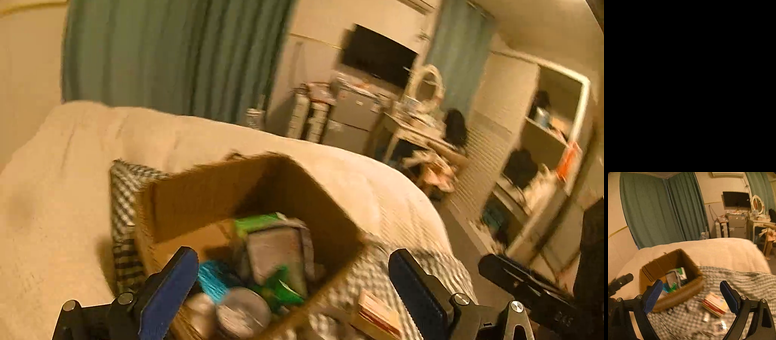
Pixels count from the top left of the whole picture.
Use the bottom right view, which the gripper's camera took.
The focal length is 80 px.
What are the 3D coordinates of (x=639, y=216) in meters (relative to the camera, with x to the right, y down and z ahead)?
(-0.921, -0.706, 1.045)

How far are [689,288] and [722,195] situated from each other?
2.248 metres

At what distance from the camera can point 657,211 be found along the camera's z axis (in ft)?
4.894

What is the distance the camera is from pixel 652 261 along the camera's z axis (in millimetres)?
405

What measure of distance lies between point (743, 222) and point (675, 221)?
1.878 meters

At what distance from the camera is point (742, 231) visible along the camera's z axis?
157.0 centimetres

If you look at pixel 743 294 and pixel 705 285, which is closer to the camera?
pixel 743 294

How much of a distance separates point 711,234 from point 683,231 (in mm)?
888

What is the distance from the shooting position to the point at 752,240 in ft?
5.002

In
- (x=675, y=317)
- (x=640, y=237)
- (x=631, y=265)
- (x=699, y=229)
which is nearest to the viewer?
(x=675, y=317)

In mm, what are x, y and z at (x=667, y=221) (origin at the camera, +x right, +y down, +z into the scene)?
(-634, -904, 1885)

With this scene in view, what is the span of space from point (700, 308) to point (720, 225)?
1.751 m

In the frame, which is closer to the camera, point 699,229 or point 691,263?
point 691,263

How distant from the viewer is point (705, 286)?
0.402 meters

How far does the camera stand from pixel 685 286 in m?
0.276

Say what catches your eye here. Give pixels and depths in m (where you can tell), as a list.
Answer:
- cream blanket (724, 252): 0.521 m
- open cardboard box (655, 267): 0.433 m
- green packet (673, 285): 0.342 m
- TV (736, 199): 1.414 m
- cloth (750, 288): 0.300 m
- blue blister pack (667, 289)

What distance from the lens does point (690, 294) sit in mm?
327

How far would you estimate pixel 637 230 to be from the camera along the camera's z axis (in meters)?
1.057
